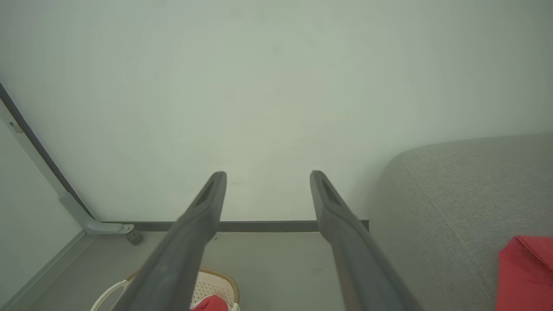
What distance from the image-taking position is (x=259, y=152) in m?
0.58

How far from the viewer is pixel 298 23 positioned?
410 mm

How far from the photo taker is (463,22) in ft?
1.19

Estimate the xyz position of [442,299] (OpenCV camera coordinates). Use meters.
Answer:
(0.200, 0.156, 0.245)

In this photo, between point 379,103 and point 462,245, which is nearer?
point 462,245

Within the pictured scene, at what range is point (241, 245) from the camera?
2.361 ft

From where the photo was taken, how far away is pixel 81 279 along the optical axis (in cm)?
70.1

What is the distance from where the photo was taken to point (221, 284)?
481mm

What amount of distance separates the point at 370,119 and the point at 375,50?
144mm

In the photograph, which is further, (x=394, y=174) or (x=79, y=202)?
(x=79, y=202)

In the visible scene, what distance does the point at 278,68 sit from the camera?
0.46m

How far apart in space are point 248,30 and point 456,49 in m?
0.41

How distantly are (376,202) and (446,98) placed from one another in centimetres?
26.9

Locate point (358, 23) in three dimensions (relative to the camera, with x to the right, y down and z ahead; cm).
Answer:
(15.4, -28.2, 39.3)

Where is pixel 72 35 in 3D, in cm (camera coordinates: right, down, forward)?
(-50.0, -33.3, 48.2)

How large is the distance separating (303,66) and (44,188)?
3.087 ft

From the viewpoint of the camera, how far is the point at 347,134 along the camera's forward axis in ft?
1.70

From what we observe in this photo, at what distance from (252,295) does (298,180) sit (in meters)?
0.34

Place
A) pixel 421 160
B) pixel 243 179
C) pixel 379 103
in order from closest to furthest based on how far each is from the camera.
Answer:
1. pixel 421 160
2. pixel 379 103
3. pixel 243 179

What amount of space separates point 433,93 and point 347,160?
23.2cm

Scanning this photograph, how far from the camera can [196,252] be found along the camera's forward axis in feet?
0.24

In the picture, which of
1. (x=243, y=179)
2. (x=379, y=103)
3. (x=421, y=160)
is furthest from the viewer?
(x=243, y=179)

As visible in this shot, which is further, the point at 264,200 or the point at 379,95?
the point at 264,200
